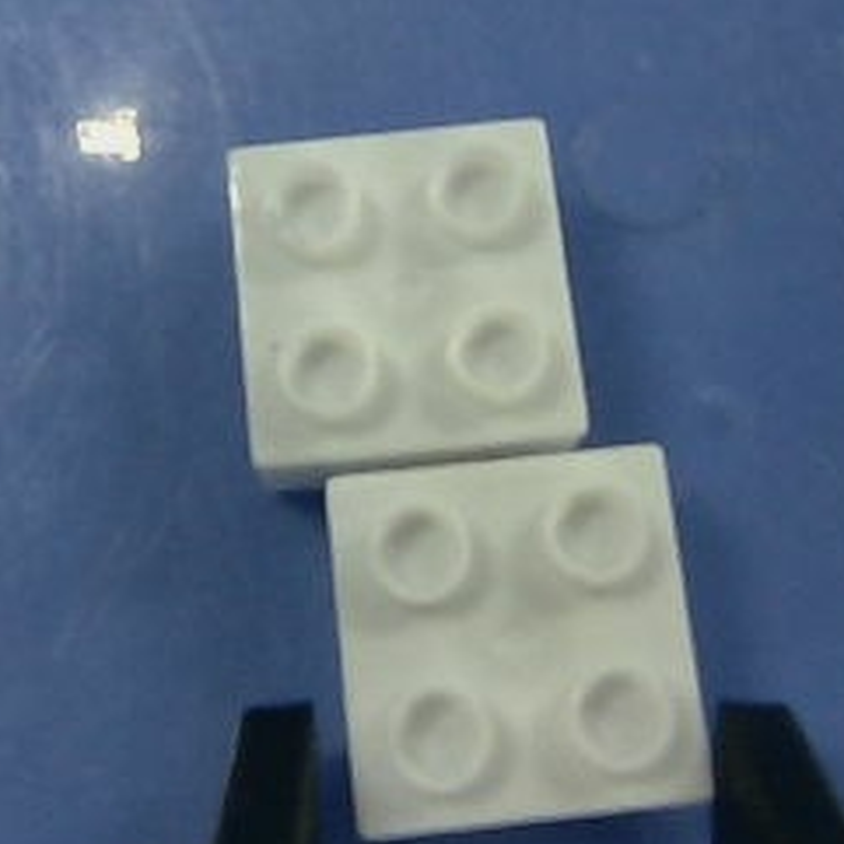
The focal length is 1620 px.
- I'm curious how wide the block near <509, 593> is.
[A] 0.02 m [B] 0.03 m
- B
